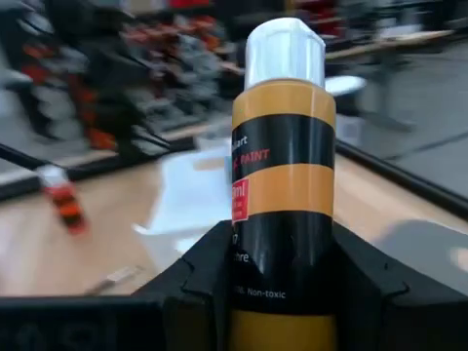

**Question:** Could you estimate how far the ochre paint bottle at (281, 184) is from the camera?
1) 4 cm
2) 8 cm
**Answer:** 2)

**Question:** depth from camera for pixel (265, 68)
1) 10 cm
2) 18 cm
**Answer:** 1)

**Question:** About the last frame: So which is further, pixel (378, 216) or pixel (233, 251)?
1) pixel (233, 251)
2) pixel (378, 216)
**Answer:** 2)

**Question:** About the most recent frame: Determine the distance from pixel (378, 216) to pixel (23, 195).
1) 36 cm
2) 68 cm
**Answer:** 2)

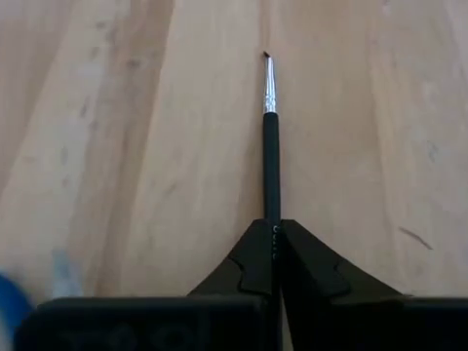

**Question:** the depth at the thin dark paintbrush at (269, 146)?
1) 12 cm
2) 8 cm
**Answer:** 1)

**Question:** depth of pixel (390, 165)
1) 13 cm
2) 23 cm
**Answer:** 1)

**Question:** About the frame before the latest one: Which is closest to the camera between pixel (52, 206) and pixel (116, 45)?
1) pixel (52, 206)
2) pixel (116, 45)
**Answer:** 2)

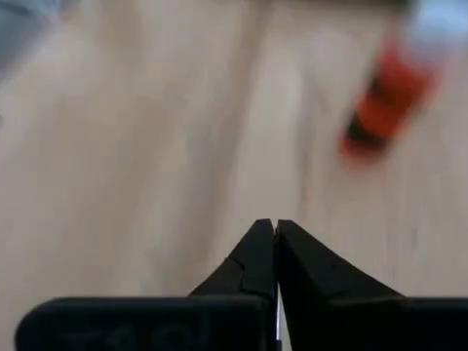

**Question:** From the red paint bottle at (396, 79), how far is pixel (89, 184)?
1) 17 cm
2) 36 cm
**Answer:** 1)

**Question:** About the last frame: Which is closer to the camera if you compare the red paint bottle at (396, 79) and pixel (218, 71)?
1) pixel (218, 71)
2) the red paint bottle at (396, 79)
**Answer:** 2)

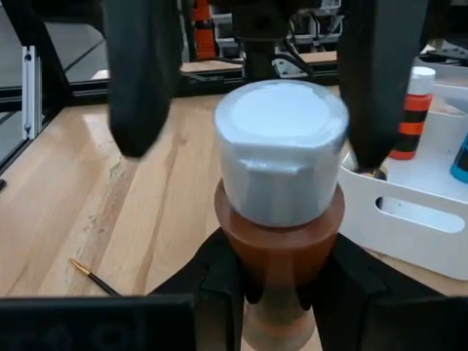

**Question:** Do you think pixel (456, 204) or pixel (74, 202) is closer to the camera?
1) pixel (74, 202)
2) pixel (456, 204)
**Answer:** 2)

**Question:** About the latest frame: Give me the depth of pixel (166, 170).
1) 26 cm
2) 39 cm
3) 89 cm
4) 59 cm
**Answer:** 2)

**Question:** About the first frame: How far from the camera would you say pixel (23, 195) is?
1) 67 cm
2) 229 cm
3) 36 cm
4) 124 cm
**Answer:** 1)

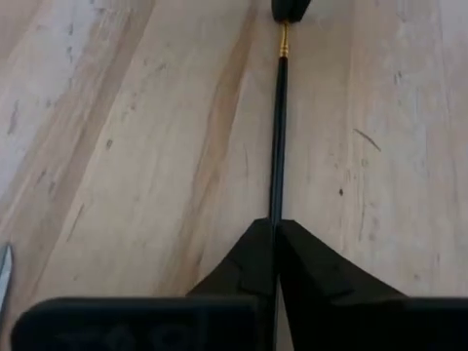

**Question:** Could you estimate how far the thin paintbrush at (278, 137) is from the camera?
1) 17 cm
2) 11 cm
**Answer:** 2)

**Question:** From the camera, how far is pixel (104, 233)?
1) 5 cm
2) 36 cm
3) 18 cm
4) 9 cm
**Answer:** 4)

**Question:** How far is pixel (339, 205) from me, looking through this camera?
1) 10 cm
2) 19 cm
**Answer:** 1)

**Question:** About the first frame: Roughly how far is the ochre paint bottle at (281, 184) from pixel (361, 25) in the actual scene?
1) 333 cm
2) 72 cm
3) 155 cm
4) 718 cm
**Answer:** 1)

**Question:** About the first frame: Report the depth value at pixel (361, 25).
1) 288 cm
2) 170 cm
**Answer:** 1)

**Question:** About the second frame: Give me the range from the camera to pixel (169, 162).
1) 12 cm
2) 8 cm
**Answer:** 1)

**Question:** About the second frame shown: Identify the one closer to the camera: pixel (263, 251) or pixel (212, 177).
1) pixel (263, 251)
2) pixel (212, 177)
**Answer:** 1)

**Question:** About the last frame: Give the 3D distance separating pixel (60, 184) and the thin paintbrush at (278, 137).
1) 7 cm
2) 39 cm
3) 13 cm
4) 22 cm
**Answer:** 1)

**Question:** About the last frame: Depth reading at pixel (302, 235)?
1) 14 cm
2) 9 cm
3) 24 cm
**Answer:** 2)

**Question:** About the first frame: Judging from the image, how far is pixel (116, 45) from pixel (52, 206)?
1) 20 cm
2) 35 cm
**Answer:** 2)

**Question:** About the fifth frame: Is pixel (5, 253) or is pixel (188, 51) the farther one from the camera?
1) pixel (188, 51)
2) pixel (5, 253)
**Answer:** 1)

